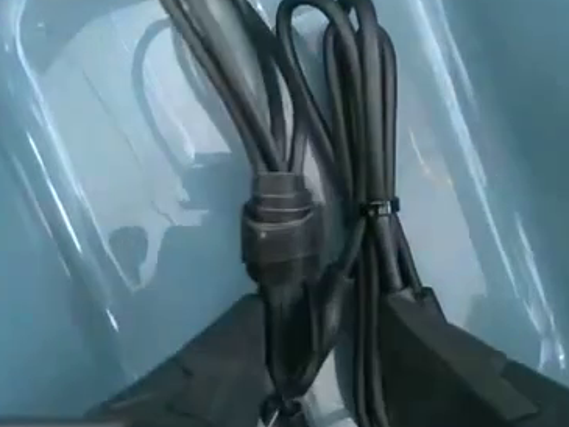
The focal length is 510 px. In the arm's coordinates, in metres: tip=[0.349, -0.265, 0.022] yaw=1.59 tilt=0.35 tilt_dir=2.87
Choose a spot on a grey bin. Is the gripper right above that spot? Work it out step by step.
Grey bin: at (17, 170)
Spot straight below the gripper: (321, 308)
Gap right in the image: about -0.074 m
Gap up in the image: about 0.032 m
Image right, in the arm's axes = (cos(yaw), sin(yaw)) = (cos(1.59), sin(1.59)) = (-0.019, 1.000)
Image up, in the arm's axes = (-sin(yaw), cos(yaw)) = (-1.000, -0.019)
Move = gap right * image right + gap up * image up = -0.074 * (-0.019, 1.000) + 0.032 * (-1.000, -0.019) = (-0.031, -0.075) m
Goal = tip + move = (0.349, -0.265) + (-0.031, -0.075) = (0.318, -0.340) m
Length of the move = sqrt((-0.031)^2 + (-0.075)^2) = 0.081 m
Lined up (within 0.02 m)? 0.081 >= 0.02, so no
